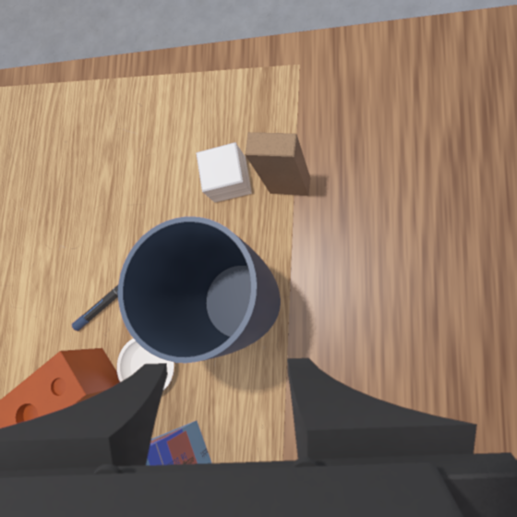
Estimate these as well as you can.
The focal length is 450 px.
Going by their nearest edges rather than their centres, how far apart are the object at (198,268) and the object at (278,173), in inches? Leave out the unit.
2.1
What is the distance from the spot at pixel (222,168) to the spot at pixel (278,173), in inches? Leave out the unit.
2.2
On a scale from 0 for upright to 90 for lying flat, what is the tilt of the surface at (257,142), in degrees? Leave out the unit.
90
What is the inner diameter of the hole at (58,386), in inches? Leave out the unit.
0.5
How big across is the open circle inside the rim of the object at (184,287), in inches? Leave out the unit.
3.0
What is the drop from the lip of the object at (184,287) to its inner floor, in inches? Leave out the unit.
5.0
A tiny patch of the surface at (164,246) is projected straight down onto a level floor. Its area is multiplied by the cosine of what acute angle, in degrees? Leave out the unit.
89
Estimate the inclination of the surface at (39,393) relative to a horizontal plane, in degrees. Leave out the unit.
0
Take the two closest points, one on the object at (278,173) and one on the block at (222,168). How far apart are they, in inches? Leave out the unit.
0.6
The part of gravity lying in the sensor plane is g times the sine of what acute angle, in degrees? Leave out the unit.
15
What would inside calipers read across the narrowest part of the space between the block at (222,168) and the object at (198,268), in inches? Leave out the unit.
2.0
